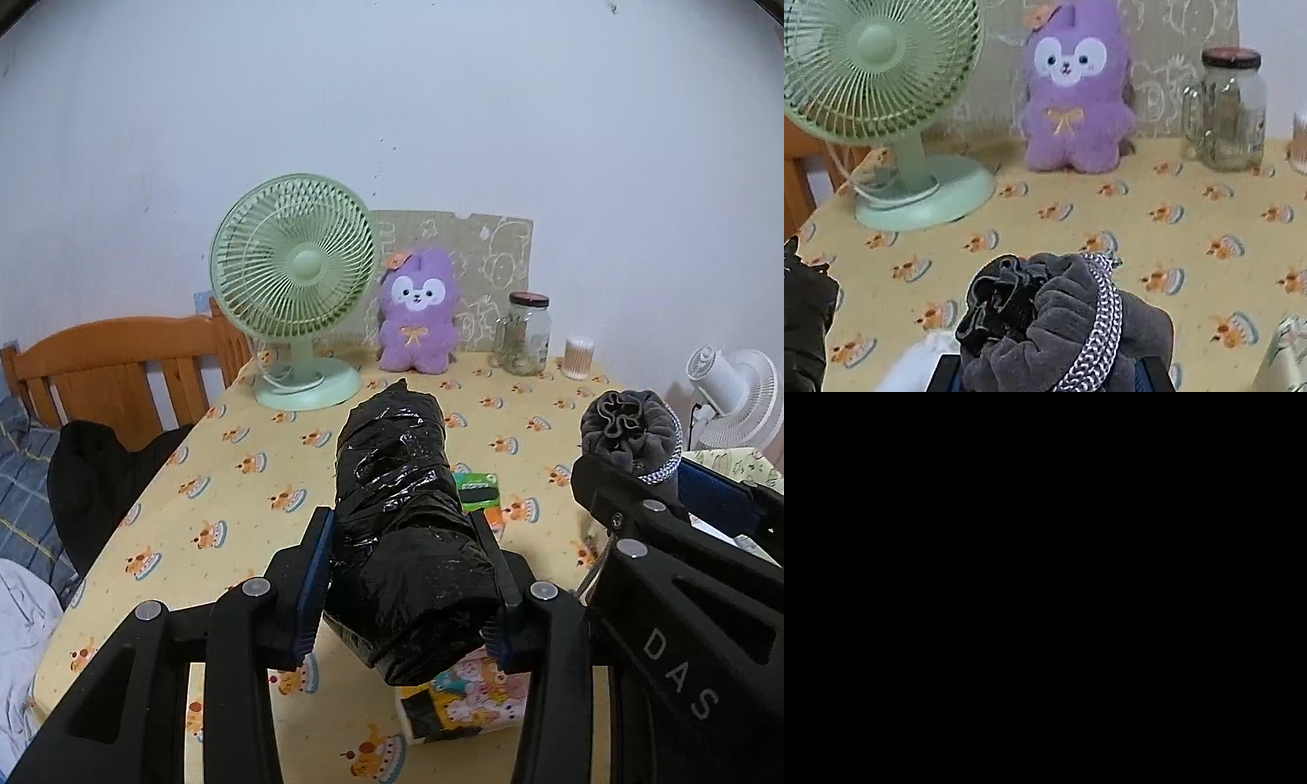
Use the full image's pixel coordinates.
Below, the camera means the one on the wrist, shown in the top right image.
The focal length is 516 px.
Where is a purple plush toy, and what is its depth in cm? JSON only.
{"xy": [1074, 101], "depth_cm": 58.9}
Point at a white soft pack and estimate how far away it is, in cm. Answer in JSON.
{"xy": [908, 375], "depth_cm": 30.5}
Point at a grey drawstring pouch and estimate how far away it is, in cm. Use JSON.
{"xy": [1070, 375], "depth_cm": 9.8}
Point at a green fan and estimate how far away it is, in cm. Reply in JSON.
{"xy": [879, 68], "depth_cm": 41.8}
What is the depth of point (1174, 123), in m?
0.69
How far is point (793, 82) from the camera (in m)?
0.41
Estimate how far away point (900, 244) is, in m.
0.52
